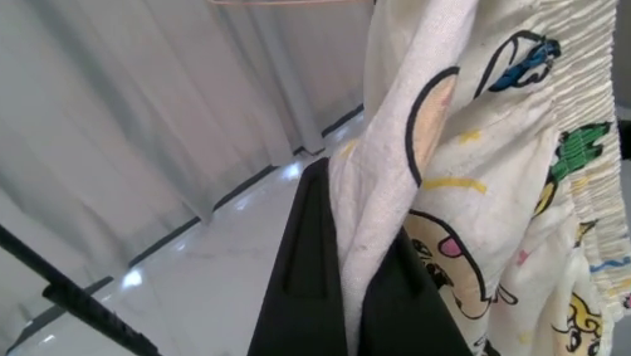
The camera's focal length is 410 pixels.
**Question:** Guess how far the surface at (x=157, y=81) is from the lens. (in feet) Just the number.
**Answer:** 4.5

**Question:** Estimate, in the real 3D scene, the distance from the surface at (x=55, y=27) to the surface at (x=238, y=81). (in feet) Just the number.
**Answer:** 2.0

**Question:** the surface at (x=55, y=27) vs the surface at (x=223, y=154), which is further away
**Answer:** surface at (x=223, y=154)

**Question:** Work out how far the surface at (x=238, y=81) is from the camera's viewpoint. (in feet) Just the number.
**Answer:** 5.0

